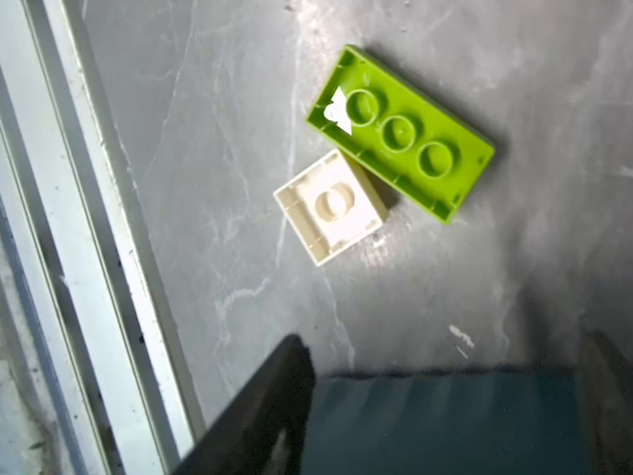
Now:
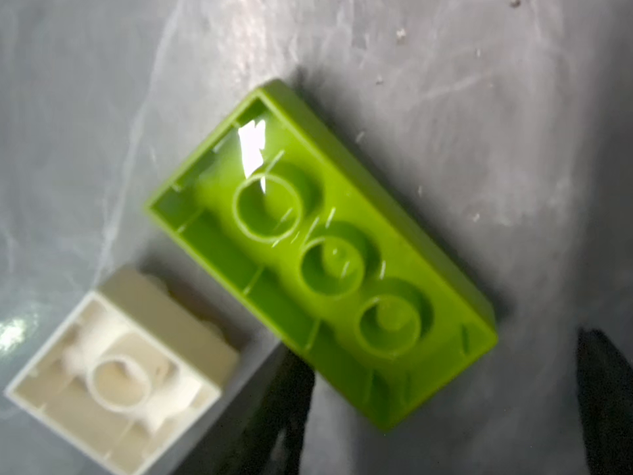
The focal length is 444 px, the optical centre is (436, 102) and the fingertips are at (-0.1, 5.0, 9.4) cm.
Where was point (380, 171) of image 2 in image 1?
[416, 77]
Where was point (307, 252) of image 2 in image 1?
[385, 126]
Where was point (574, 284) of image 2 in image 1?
[546, 112]
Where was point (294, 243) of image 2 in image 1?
[377, 123]
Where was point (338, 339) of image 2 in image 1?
[411, 179]
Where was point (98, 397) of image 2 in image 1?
[318, 218]
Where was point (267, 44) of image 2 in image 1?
[345, 31]
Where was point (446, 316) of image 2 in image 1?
[467, 148]
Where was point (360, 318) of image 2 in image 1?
[419, 159]
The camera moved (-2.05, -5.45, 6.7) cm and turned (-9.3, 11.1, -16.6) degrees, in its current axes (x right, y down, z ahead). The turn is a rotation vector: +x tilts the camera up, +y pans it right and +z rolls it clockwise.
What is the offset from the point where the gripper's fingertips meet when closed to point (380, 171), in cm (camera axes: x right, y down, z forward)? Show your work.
Same point in image 1: (416, 77)
Lens distortion: small
Corrected for the turn = (416, 77) rotated by (9.3, -11.1, 16.6) degrees = (347, -15)
Shift in y = -15 − 171 = -186 px
Pixels from centre = -15 − 102 = -117 px
Depth = (focal length × move down − pixels from centre × move ahead) ÷ shift = (444 × (-5.45) − (-117) × 6.7) ÷ (-186) = (-2419.8 − (-783.9)) ÷ (-186) = -1635.9 ÷ (-186) = 8.8 cm
Right of the camera = (x − centre x) × depth ÷ focal length = (380 − 436) × 8.8 ÷ 444 = -1.1 cm
Down from the camera = (y − centre y) × depth ÷ focal length = (171 − 102) × 8.8 ÷ 444 = 1.4 cm
Offset = (right, down, depth) − fingertips = (-1.1, 1.4, 8.8) − (-0.1, 5.0, 9.4) = (-1.0, -3.6, -0.6) cm
Between the fingers? no
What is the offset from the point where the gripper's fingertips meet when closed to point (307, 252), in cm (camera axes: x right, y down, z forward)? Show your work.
Same point in image 1: (385, 126)
Lens distortion: small
Corrected for the turn = (385, 126) rotated by (9.3, -11.1, 16.6) degrees = (301, 25)
Shift in y = 25 − 252 = -227 px
Pixels from centre = 25 − 102 = -77 px
Depth = (focal length × move down − pixels from centre × move ahead) ÷ shift = (444 × (-5.45) − (-77) × 6.7) ÷ (-227) = (-2419.8 − (-515.9)) ÷ (-227) = -1903.9 ÷ (-227) = 8.4 cm
Right of the camera = (x − centre x) × depth ÷ focal length = (307 − 436) × 8.4 ÷ 444 = -2.4 cm
Down from the camera = (y − centre y) × depth ÷ focal length = (252 − 102) × 8.4 ÷ 444 = 2.8 cm
Offset = (right, down, depth) − fingertips = (-2.4, 2.8, 8.4) − (-0.1, 5.0, 9.4) = (-2.3, -2.2, -1.0) cm
Between the fingers? no
